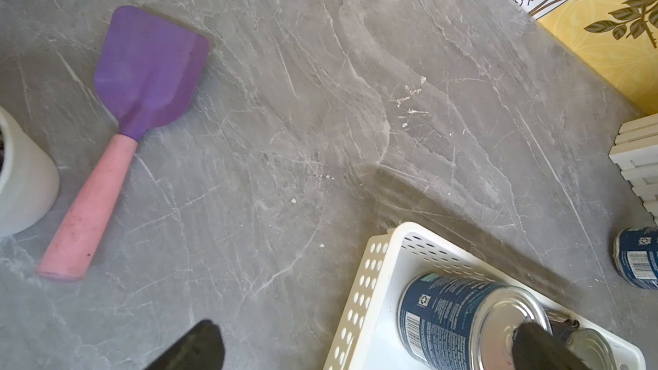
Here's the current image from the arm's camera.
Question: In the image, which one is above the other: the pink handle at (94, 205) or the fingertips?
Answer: the pink handle at (94, 205)

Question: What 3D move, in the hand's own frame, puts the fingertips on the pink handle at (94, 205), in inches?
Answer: left by 7.6 in / down by 1.4 in / forward by 4.8 in

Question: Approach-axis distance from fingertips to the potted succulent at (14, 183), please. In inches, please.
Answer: 3.2 in

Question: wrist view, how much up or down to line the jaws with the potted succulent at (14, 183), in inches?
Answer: up by 0.2 in

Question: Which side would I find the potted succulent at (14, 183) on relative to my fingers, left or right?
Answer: left

